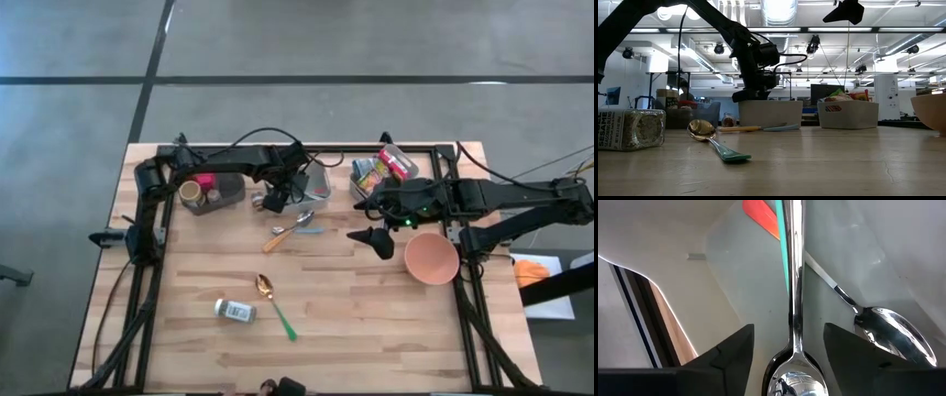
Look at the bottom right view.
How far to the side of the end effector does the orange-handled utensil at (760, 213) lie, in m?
Left by 0.020 m
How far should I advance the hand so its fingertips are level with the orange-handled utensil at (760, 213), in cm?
5.0 cm
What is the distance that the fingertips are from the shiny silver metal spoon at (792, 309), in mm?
13 mm
